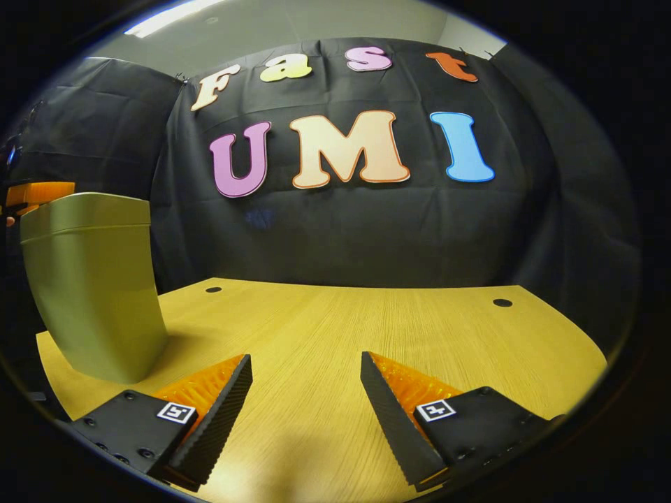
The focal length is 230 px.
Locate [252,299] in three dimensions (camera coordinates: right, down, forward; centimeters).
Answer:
(-23.4, 15.5, 58.8)

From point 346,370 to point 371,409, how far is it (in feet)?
0.28

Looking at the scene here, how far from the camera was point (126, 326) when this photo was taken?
0.569ft

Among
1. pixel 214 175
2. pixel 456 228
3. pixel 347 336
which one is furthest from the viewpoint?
pixel 214 175

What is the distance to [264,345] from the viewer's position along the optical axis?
0.34 m

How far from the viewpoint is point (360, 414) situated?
0.18 meters

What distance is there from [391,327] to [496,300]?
341mm

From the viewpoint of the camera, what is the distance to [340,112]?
61.2cm

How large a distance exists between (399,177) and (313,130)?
33.0 centimetres

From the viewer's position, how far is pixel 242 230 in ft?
2.47

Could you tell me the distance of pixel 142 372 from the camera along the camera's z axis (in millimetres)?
174

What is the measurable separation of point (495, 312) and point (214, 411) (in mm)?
550

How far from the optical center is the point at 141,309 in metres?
0.23

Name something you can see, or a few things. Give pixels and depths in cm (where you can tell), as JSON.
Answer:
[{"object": "wooden table", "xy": [350, 328], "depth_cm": 40.6}, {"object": "pale green desktop bin", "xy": [91, 294]}]

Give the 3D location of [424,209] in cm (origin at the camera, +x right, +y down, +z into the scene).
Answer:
(26.0, -13.9, 59.8)

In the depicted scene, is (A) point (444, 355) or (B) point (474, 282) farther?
(B) point (474, 282)

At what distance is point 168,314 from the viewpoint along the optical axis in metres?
0.44

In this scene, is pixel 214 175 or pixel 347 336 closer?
pixel 347 336
